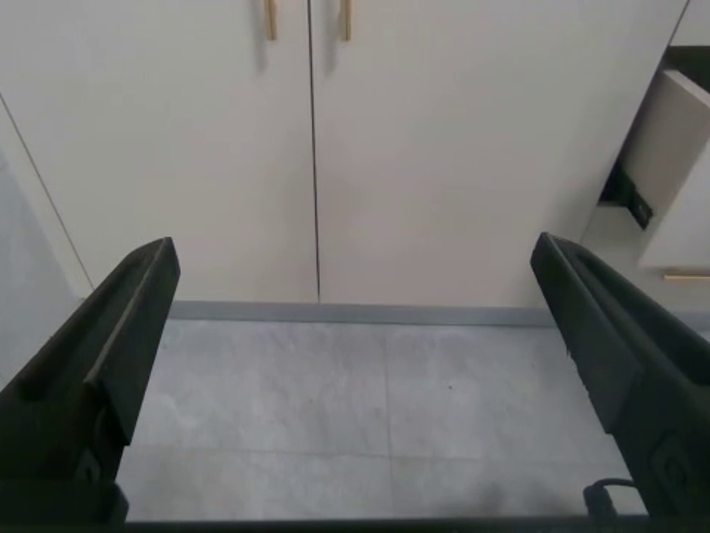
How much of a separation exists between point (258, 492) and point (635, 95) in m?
0.761

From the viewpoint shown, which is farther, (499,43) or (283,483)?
(283,483)

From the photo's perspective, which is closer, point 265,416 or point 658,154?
point 658,154

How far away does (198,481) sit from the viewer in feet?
2.412

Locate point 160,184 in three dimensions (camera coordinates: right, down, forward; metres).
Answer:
(-0.284, -0.120, 0.676)

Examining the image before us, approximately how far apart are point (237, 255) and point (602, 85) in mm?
568

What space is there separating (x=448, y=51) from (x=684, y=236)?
0.388 metres

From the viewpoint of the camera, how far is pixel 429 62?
569 mm

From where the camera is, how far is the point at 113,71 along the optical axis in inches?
22.06

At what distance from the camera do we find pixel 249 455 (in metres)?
0.774

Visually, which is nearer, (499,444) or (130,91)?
(130,91)

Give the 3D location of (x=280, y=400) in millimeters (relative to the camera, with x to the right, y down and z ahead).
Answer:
(-137, 242, 851)

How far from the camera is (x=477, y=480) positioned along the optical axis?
76.0 centimetres

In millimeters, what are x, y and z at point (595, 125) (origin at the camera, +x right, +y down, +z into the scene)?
(308, -182, 633)

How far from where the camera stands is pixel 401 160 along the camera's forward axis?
662 mm

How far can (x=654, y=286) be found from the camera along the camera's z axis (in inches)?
33.82

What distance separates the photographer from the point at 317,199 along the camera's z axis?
70.5cm

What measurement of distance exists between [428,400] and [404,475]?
0.484 feet

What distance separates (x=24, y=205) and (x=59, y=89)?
21.2 cm

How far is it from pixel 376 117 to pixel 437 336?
502mm

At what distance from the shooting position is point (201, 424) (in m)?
0.811

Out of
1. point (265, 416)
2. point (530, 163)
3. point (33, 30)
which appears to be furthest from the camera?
point (265, 416)

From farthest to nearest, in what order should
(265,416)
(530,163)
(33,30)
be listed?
(265,416)
(530,163)
(33,30)
